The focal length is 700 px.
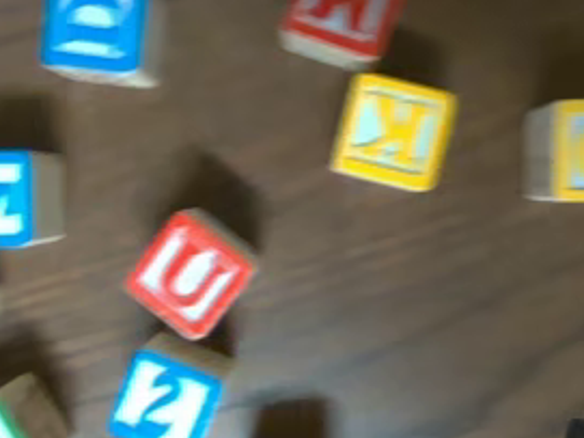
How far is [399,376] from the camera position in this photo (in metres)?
0.248

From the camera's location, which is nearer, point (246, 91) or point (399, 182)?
point (399, 182)

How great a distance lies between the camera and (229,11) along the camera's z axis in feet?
0.805

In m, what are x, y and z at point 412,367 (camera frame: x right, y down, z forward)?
(0.042, 0.053, 0.247)

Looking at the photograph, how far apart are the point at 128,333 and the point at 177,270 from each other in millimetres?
47

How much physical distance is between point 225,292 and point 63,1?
103mm

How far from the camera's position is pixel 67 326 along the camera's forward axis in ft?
0.826

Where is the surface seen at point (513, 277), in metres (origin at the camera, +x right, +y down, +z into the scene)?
(0.077, 0.020, 0.245)

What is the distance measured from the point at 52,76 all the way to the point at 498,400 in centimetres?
19.5

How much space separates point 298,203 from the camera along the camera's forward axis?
247 millimetres

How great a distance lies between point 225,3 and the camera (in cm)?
24.5

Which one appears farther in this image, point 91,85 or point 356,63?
point 91,85

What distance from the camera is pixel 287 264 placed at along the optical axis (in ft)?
0.813

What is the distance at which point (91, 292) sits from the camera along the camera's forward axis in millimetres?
251

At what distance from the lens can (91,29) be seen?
216 millimetres

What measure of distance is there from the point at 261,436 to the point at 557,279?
0.118 metres

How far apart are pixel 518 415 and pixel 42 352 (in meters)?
0.173

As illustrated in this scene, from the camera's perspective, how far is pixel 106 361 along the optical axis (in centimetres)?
25.2

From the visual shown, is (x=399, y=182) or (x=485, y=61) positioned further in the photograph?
(x=485, y=61)

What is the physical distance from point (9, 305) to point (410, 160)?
0.153 metres

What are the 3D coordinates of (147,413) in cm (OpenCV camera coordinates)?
(-4.6, 6.2, 22.0)
